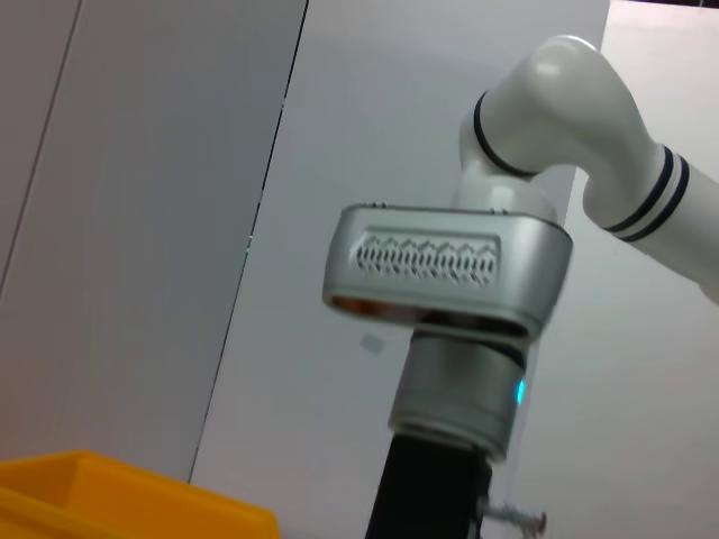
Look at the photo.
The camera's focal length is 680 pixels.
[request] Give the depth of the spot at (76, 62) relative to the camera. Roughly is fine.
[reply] approximately 23 inches
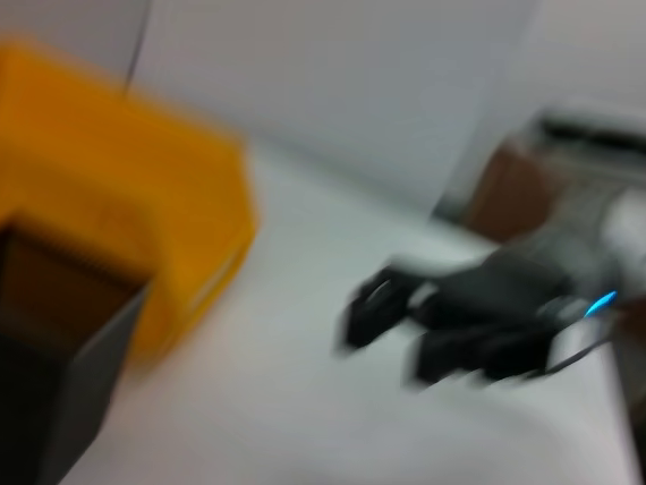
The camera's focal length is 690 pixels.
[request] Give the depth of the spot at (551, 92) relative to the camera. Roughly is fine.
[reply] approximately 101 inches
